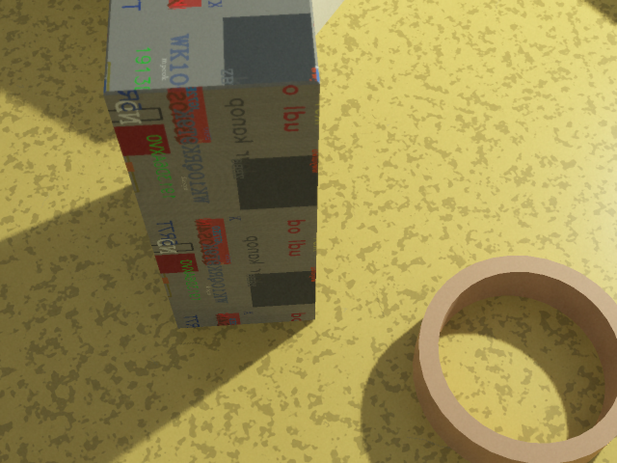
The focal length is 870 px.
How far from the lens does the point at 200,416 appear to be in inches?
14.60

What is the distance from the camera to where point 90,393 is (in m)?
0.376

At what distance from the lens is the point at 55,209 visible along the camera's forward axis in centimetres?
42.2

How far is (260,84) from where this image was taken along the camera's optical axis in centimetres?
24.8

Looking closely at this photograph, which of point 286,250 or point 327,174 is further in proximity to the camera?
point 327,174

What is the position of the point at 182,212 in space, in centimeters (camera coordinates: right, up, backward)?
(-4.4, 0.7, -30.5)

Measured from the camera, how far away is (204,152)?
0.900 feet

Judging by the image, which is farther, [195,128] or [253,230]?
[253,230]

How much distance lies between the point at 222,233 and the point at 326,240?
0.103 m

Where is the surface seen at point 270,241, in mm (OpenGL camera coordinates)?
(-14, -4, -327)

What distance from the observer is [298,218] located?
1.029ft

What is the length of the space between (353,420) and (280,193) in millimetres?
122

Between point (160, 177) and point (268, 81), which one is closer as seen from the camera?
point (268, 81)

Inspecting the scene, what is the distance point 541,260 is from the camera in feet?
1.251

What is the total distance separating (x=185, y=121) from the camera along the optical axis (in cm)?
26.0

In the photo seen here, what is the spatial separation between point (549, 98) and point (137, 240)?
0.743ft
